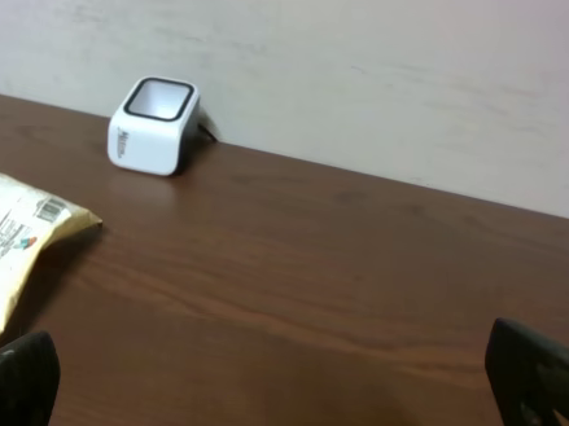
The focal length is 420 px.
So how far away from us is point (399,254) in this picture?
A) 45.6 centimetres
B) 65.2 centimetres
A

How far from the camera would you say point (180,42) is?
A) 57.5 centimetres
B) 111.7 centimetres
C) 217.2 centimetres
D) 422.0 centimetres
A

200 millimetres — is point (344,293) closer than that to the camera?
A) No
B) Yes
A

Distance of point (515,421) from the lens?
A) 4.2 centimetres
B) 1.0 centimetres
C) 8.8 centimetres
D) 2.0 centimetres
C

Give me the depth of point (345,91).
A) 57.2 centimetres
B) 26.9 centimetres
A

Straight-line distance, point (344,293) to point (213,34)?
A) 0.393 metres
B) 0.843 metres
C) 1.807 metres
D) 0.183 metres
A

